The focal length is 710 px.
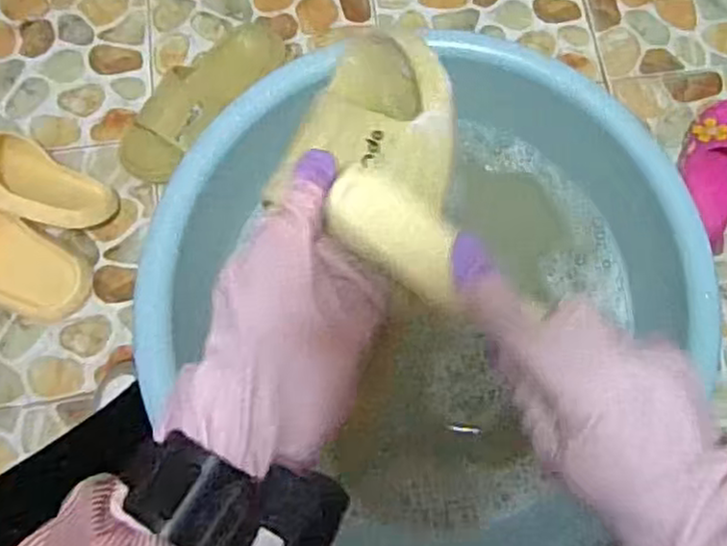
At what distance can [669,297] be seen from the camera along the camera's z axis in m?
0.57

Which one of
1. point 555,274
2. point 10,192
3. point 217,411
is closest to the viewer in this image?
point 217,411

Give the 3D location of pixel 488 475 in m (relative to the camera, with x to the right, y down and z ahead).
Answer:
(0.108, 0.166, 0.609)

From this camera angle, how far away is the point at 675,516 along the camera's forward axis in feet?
1.05

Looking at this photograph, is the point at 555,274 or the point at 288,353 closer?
the point at 288,353

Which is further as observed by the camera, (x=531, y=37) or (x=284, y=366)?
(x=531, y=37)

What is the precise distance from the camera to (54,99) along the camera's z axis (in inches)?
37.90

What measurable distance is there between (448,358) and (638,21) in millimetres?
622

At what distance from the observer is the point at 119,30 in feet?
3.21

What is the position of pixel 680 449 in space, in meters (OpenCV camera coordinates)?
(0.147, 0.080, 0.323)

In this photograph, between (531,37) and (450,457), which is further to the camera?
(531,37)

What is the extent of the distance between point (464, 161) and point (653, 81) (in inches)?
15.97

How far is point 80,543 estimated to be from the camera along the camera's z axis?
0.32 meters

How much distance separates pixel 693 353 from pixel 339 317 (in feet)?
1.08

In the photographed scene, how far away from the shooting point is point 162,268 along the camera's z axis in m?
0.56

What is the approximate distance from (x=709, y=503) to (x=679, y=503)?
13 millimetres

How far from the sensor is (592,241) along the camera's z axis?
0.65 m

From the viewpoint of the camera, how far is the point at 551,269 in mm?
650

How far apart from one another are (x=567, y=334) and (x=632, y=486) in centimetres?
7.3

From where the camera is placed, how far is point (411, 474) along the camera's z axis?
2.031 ft

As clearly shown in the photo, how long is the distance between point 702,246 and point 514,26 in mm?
517

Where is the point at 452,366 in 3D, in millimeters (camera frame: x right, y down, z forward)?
(80, 79, 628)

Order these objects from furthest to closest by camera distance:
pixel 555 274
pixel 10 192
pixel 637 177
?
1. pixel 10 192
2. pixel 555 274
3. pixel 637 177
